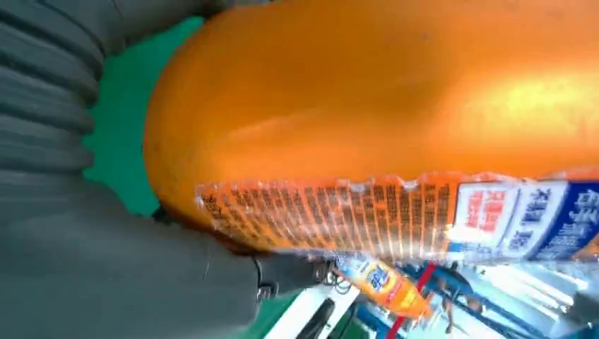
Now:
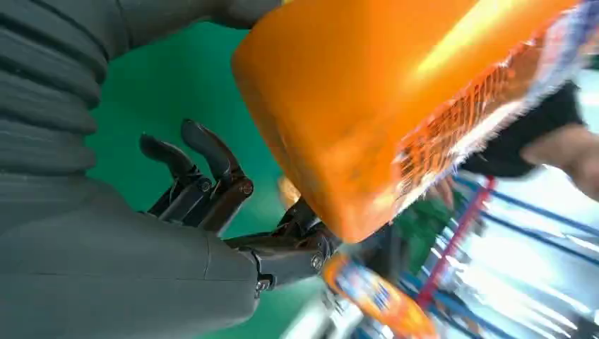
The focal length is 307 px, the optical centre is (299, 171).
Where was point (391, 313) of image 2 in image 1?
[387, 292]
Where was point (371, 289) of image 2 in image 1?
[370, 270]
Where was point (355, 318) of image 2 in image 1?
[354, 296]
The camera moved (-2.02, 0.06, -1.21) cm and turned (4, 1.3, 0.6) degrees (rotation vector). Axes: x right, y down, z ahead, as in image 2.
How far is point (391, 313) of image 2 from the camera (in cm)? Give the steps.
In image 1: (387, 292)
Lens distortion: small
With the camera's turn undone = (387, 292) rotated by (-4, -1.3, -0.6) degrees = (383, 316)
Shift in x = 383 - 391 = -8 px, too small to triangulate
Depth by eye ~ 68.1 cm
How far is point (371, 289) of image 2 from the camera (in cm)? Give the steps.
In image 1: (370, 270)
Lens distortion: small
With the camera's turn undone = (370, 270) rotated by (-4, -1.3, -0.6) degrees = (366, 293)
Shift in x = 366 - 371 = -5 px, too small to triangulate
Depth by eye ~ 72.0 cm
